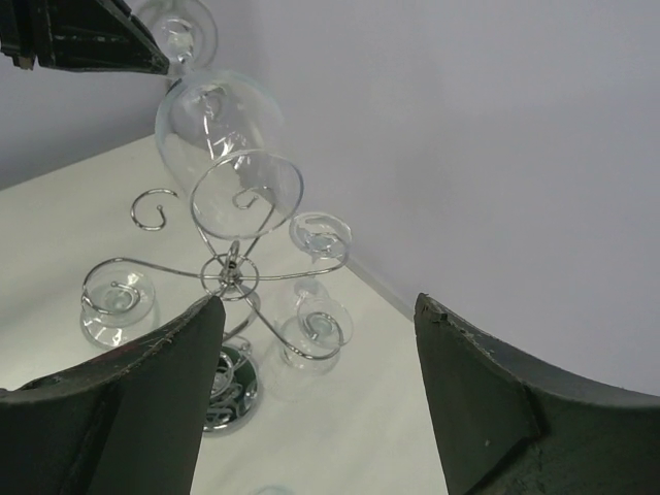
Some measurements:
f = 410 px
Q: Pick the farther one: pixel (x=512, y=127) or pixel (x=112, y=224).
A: pixel (x=112, y=224)
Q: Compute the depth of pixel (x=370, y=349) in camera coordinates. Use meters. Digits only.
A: 0.757
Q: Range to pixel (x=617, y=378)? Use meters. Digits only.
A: 0.632
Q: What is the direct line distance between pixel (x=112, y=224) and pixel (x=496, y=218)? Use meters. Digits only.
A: 0.694
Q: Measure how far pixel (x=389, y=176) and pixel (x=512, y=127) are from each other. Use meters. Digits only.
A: 0.227
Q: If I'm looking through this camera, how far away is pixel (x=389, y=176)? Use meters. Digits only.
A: 0.721
